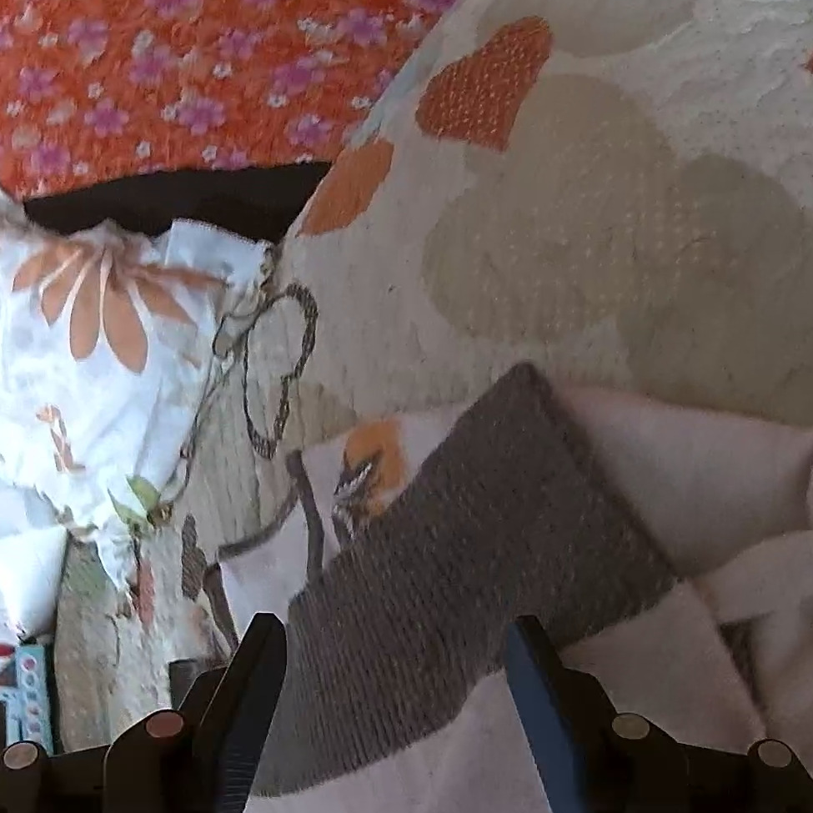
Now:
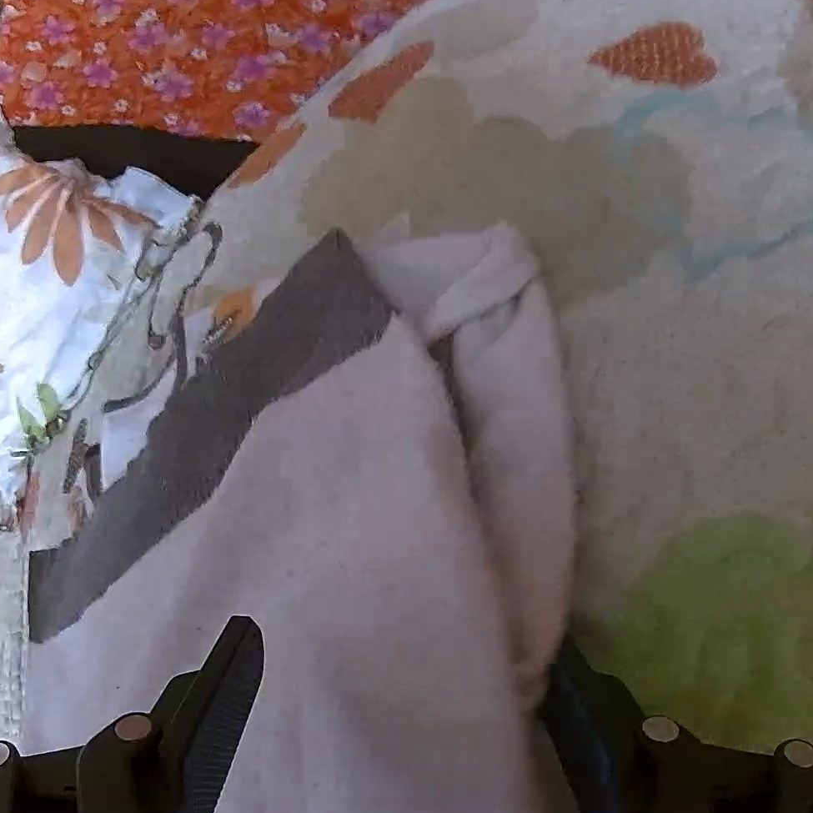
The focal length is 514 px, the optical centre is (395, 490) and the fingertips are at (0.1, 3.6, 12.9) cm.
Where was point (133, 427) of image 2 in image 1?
[265, 584]
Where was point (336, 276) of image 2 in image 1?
[544, 457]
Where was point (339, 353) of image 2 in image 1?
[587, 611]
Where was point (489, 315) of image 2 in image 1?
[810, 601]
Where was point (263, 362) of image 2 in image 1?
[454, 574]
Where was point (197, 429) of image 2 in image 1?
[371, 641]
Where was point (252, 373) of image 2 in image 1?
[442, 587]
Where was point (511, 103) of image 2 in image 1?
[719, 137]
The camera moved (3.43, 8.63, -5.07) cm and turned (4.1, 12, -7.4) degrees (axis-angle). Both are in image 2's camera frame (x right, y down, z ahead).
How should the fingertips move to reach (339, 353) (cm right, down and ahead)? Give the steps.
Same point in image 1: (587, 611)
Lens distortion: small
With the camera's turn undone = (587, 611) rotated by (-4.1, -12, 7.4) degrees = (456, 660)
Shift in y = 660 - 353 = 307 px
Pixels from centre = 660 - 490 = 170 px
Depth = (focal length × move down - pixels from centre × move ahead) / shift = (514 × 8.63 - 170 × (-5.07)) / 307 = (4435.82 - (-861.9)) / 307 = 5297.72 / 307 = 17.3 cm
Right of the camera = (x - centre x) × depth / focal length = (339 - 395) × 17.3 / 514 = -1.9 cm
Down from the camera = (y - centre y) × depth / focal length = (353 - 490) × 17.3 / 514 = -4.6 cm
From the fingertips = (right, down, depth) - fingertips = (-1.9, -4.6, 17.3) - (0.1, 3.6, 12.9) = (-2.0, -8.2, 4.4) cm
Between the fingers? no
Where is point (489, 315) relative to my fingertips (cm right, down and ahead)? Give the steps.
Same point in image 1: (810, 601)
Lens distortion: too large to triangulate
Depth ≈ 13.7 cm
Right of the camera ≈ 2.7 cm
Down from the camera ≈ -4.9 cm
From the fingertips = (right, down, depth) - fingertips = (2.7, -4.9, 13.7) - (0.1, 3.6, 12.9) = (2.6, -8.5, 0.8) cm
Between the fingers? no
